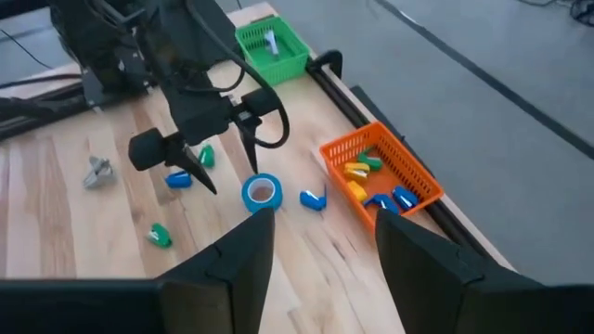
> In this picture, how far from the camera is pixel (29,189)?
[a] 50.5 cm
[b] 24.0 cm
a
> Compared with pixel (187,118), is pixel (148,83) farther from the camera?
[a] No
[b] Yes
b
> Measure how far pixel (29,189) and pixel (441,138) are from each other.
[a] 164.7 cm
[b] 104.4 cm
a
